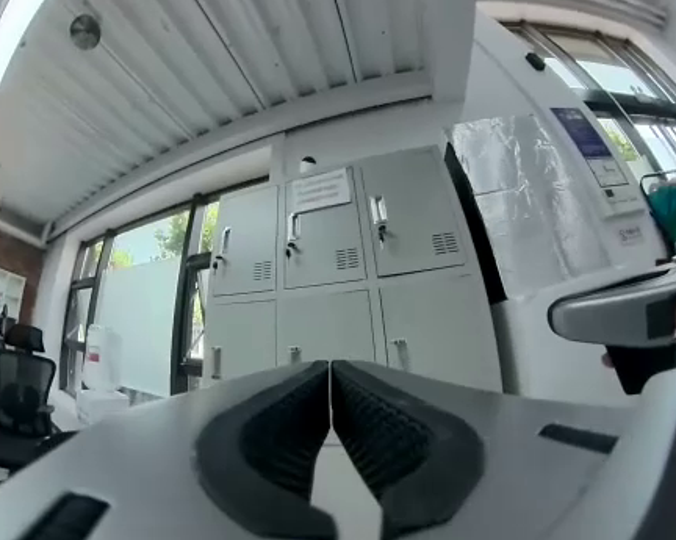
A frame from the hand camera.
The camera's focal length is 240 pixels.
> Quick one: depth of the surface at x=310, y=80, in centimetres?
138.7
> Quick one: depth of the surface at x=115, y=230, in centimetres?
242.6
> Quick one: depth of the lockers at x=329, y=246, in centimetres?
73.7
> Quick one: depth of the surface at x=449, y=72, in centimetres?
113.4
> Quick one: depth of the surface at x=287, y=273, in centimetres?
74.6
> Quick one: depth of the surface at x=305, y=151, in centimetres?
149.4
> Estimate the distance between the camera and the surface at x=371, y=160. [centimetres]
79.1
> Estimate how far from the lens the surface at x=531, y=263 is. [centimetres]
59.6
